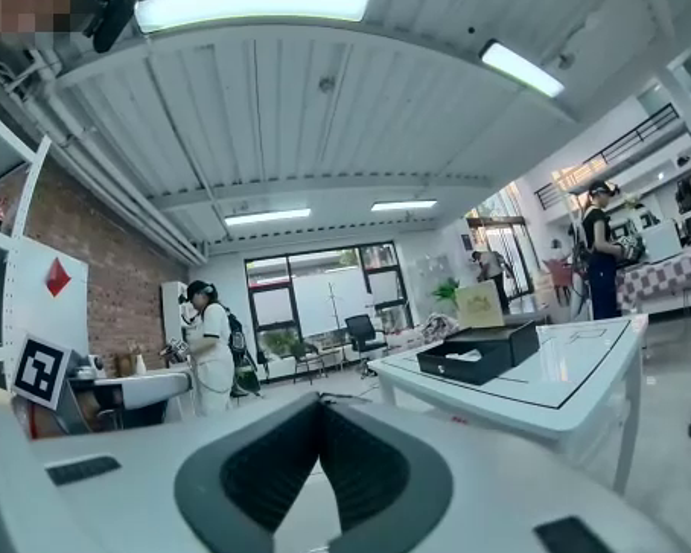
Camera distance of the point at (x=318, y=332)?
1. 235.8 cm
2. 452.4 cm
2
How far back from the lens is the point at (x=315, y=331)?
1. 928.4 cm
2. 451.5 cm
2
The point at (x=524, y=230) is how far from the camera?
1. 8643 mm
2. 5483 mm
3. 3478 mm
2
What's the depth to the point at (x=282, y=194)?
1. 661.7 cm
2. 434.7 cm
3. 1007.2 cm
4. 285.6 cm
4
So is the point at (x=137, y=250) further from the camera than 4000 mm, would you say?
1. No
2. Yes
1
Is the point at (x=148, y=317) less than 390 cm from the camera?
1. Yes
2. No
1
